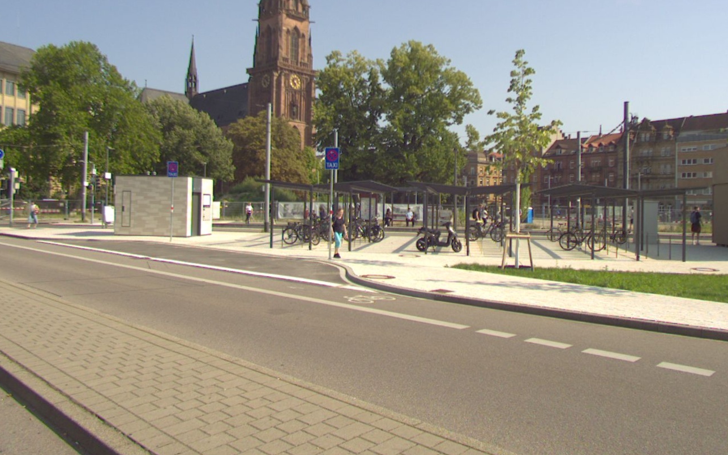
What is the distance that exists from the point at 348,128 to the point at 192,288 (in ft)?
184

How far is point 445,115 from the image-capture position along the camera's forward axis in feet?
211

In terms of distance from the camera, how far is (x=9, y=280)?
11.1m

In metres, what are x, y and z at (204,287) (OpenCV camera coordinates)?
(-3.04, 1.10, 11.04)

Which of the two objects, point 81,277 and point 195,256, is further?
point 195,256

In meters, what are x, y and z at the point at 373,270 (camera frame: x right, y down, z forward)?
(0.24, 1.03, 14.05)

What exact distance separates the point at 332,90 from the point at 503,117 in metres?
54.9

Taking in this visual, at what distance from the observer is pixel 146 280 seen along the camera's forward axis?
1167cm

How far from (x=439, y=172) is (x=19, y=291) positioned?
183 feet

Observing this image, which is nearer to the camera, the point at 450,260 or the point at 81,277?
the point at 81,277

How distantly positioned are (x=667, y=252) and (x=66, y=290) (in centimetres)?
2182

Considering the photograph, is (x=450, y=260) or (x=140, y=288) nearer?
(x=140, y=288)

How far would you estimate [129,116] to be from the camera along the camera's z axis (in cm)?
6906

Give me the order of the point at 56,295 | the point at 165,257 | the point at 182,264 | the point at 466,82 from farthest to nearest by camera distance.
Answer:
the point at 466,82 > the point at 165,257 > the point at 182,264 > the point at 56,295

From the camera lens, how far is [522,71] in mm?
15272

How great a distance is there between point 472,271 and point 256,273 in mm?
5662

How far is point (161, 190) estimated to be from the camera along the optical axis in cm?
2698

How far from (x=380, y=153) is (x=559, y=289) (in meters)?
52.2

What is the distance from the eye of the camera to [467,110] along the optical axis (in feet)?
209

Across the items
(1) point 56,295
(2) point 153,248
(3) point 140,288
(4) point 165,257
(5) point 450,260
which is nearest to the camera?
(1) point 56,295

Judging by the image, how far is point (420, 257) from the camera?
19773 mm

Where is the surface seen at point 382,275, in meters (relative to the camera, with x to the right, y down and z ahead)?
(0.44, 1.04, 12.66)

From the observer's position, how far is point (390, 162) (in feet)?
223
